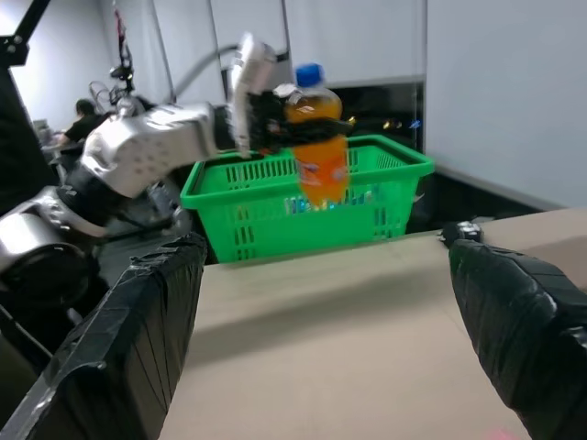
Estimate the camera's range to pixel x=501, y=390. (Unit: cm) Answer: 7.7cm.
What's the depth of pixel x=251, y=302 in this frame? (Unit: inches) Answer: 19.2in.
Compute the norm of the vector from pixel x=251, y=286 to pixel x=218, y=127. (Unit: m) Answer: 0.246m.
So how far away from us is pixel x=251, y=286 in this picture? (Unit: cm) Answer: 52.9cm.
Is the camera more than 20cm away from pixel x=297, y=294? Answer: Yes.
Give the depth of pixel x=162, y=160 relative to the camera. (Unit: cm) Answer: 36.2cm.
